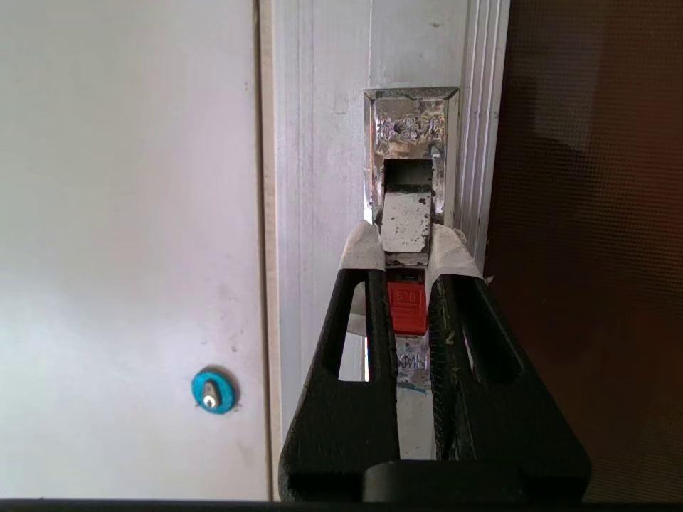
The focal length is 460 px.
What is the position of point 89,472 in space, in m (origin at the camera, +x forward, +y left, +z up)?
(0.530, 0.283, -0.244)

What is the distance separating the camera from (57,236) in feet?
1.550

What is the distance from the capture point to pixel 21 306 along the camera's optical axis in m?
0.505

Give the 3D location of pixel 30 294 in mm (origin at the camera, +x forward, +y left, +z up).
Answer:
(498, 325, -41)

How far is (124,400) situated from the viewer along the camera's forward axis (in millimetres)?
493

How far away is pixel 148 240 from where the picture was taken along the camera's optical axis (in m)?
0.444

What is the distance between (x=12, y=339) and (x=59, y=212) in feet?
0.547

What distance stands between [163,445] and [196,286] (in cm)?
18.6

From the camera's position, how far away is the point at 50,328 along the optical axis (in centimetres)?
50.1

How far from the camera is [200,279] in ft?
1.430

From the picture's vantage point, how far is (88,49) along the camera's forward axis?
41.7 centimetres

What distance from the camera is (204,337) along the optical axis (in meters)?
0.449

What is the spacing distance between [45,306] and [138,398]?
0.137 metres

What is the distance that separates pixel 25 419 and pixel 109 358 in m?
0.155

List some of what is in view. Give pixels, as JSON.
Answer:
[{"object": "latch", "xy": [406, 307]}]
